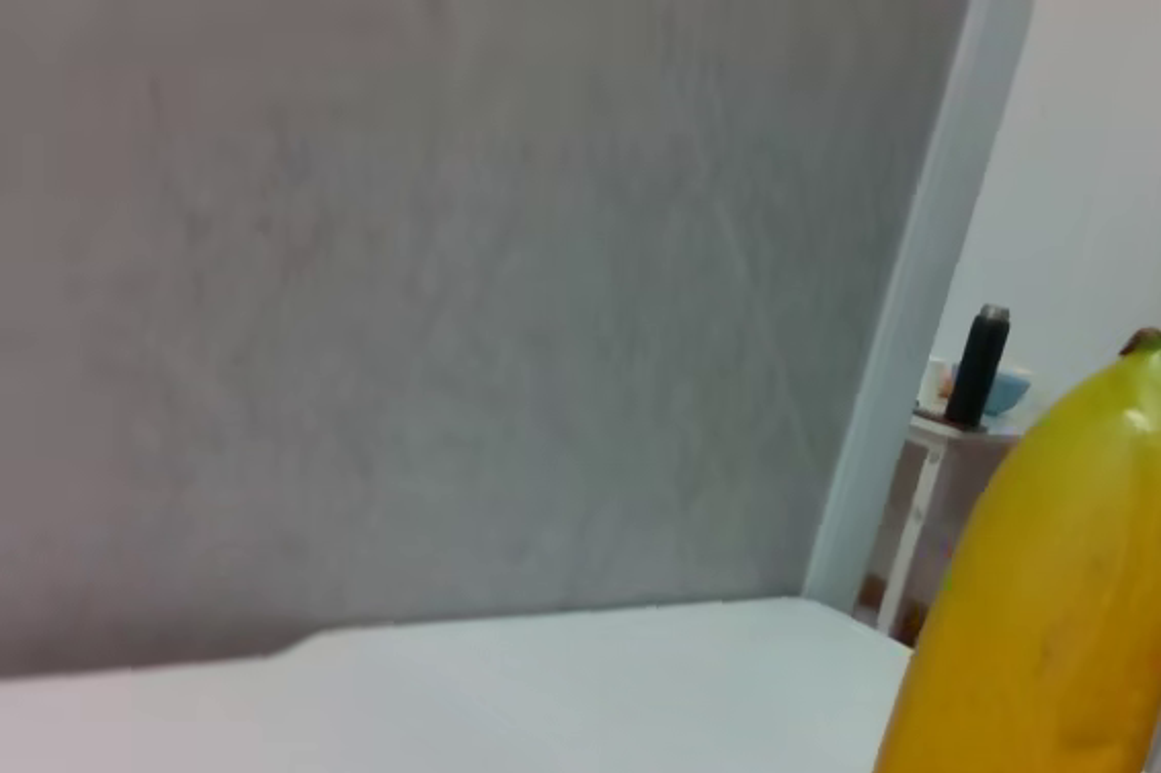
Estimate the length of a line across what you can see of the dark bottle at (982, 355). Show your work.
Actual size ≈ 23.4 cm
Edges: (959, 426), (998, 307)
Size in the image = √((998 − 959)² + (426 − 307)²) = 125 px
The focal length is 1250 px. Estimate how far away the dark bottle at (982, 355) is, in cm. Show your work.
Distance = focal length × actual size / size in the image = 1250 × 23.4 / 125 = 234.0 cm
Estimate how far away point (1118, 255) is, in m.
2.473
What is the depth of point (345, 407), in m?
0.621
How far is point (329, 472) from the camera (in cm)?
62.7
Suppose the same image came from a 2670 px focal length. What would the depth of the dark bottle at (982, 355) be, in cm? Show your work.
Distance = focal length × actual size / size in the image = 2670 × 23.4 / 125 = 499.8 cm
